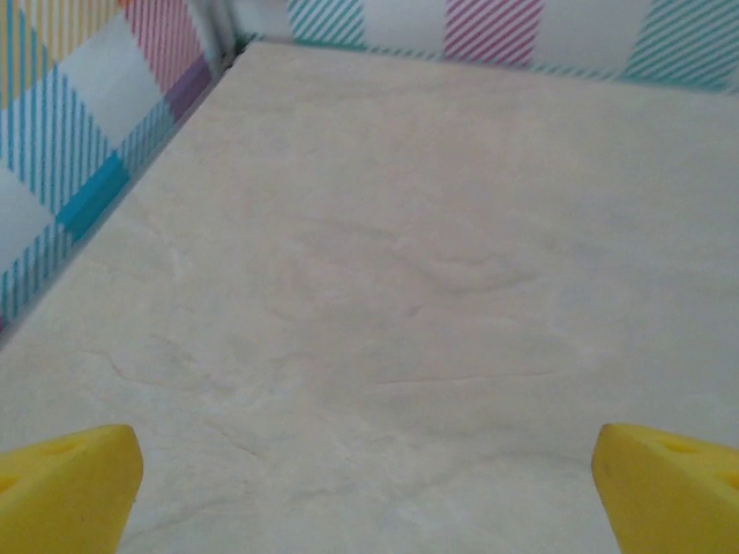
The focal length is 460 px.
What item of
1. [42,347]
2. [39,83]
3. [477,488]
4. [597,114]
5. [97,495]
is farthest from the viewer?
[597,114]

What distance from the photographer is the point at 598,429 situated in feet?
0.80

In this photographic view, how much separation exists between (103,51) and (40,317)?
0.796 ft

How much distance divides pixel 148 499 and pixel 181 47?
451 millimetres

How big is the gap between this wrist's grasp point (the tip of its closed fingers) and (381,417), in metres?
0.17

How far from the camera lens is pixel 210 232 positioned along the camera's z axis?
0.34m

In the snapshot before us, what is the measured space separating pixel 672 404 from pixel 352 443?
178 millimetres

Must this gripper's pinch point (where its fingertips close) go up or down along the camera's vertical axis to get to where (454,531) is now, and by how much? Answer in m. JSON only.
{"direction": "down", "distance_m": 0.089}

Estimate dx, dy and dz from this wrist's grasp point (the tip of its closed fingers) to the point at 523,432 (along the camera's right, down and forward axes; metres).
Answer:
(0.087, 0.048, 0.153)

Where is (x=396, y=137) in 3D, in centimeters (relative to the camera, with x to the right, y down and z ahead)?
(2.9, -12.0, 38.8)

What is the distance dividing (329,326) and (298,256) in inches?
2.42

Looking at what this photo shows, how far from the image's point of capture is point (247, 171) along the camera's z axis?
37.9cm

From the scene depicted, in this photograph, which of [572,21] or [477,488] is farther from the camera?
[572,21]

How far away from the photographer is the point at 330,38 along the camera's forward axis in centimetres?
50.0

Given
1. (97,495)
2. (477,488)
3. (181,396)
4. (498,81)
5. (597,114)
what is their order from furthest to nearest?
(498,81)
(597,114)
(181,396)
(477,488)
(97,495)

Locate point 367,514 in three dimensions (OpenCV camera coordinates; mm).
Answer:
(2, 120, 229)

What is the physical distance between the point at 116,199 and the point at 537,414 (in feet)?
1.38

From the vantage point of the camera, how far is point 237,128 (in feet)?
1.35

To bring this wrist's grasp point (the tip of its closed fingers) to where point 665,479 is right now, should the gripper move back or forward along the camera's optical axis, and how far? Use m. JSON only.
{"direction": "back", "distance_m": 0.020}

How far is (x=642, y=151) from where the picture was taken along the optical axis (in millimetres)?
358

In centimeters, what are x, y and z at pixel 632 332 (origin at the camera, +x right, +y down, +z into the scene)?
(16.3, 3.3, 27.2)

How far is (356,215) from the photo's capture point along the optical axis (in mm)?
342

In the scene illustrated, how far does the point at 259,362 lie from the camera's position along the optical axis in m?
0.28

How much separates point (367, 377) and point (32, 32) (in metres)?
0.35

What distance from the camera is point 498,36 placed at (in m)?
0.44

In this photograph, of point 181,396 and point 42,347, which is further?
point 42,347

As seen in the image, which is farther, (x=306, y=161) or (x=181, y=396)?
(x=306, y=161)
